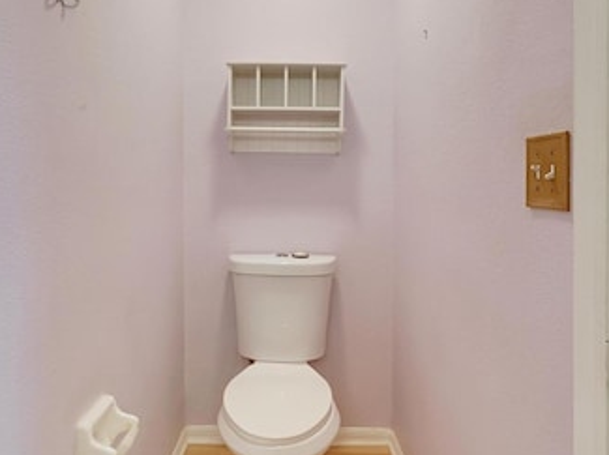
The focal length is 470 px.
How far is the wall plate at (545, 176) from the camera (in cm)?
75.5
